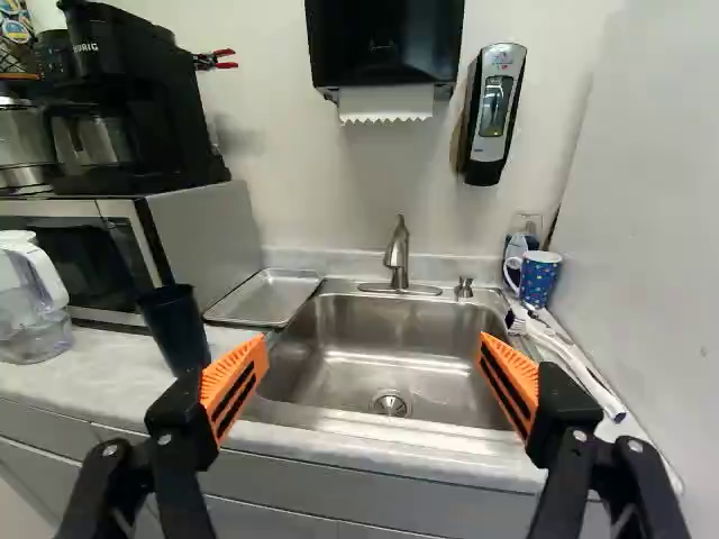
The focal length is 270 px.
(1) How far back from the lens is the blue mug near (543, 282)?
Solution: 69.4 centimetres
(2) From this vantage point, how far off is the sink near (336, 376)?
Solution: 79.7 centimetres
(3) Camera-to-black cup near (178, 327) range?
Solution: 47.3 centimetres
(4) Estimate the distance between the camera and the table near (100, 372).
Solution: 53.2 centimetres
(5) Estimate how far from the lens the metal tray near (266, 300) is.
Solution: 79.9 centimetres
